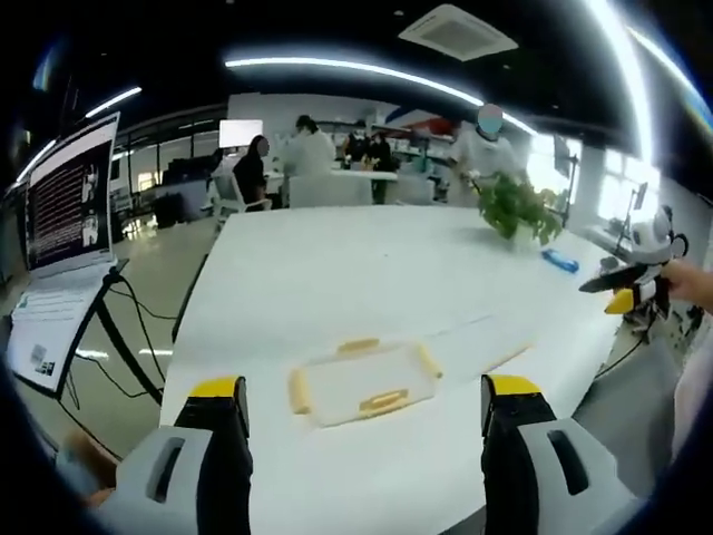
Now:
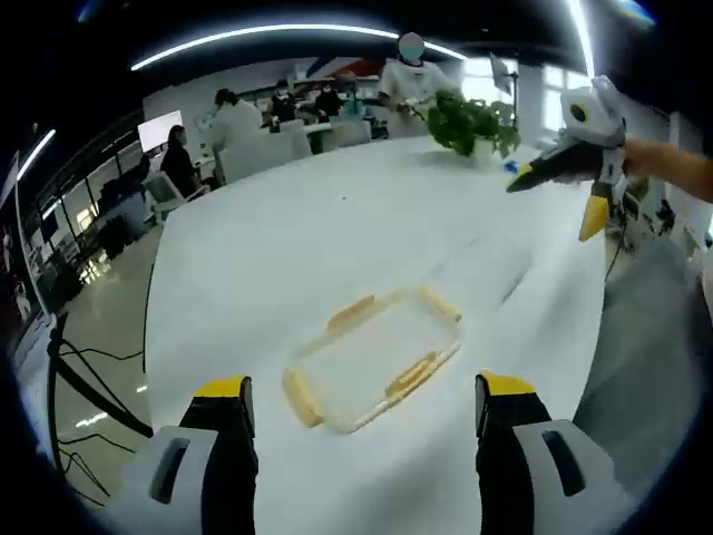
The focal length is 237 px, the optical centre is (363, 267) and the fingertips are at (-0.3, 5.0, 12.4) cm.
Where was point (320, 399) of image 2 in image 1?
[312, 397]
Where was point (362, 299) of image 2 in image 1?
[369, 338]
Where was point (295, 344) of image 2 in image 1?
[304, 356]
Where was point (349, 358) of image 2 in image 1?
[343, 377]
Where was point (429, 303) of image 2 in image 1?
[419, 357]
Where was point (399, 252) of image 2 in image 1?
[413, 312]
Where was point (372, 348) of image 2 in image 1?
[363, 375]
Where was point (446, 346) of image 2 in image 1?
[420, 391]
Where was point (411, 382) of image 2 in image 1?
[382, 406]
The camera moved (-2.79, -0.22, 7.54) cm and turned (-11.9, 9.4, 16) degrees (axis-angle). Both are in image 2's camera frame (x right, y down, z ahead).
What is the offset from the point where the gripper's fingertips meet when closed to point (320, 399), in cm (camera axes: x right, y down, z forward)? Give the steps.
Same point in image 1: (312, 397)
Lens distortion: too large to triangulate
Depth by eye ≈ 20.0 cm
Right of the camera ≈ -4.1 cm
Down from the camera ≈ 12.7 cm
Offset = (right, down, depth) - fingertips = (-4.1, 12.7, 20.0) - (-0.3, 5.0, 12.4) = (-3.8, 7.7, 7.6) cm
Between the fingers? no
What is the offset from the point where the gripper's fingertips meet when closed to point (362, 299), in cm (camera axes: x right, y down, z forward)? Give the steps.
Same point in image 1: (369, 338)
Lens distortion: small
Corrected for the turn = (369, 338) rotated by (11.9, -9.4, -16) degrees = (343, 289)
Shift in x = 343 - 362 = -19 px
Pixels from centre = 343 - 363 = -20 px
Depth = (focal length × move right - pixels from centre × move ahead) / shift = (237 × (-2.79) - (-20) × 7.54) / (-19) = (-661.23 - (-150.8)) / (-19) = -510.43 / (-19) = 26.9 cm
Right of the camera = (x - centre x) × depth / focal length = (362 - 363) × 26.9 / 237 = -0.1 cm
Down from the camera = (y - centre y) × depth / focal length = (299 - 267) × 26.9 / 237 = 3.6 cm
Offset = (right, down, depth) - fingertips = (-0.1, 3.6, 26.9) - (-0.3, 5.0, 12.4) = (0.2, -1.4, 14.5) cm
Between the fingers? no
